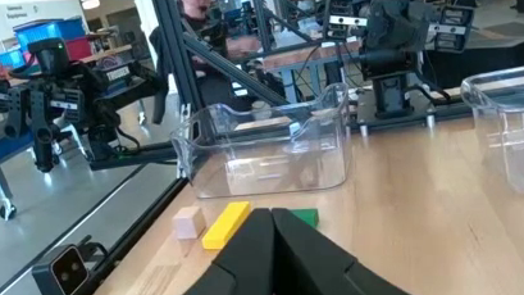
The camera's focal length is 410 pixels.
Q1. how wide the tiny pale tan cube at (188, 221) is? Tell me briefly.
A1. Around 4.1 cm across.

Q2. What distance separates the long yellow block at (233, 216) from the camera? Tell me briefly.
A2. Approximately 50.4 cm.

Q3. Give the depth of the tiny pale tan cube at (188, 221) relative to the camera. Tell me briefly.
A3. Close to 50.1 cm.

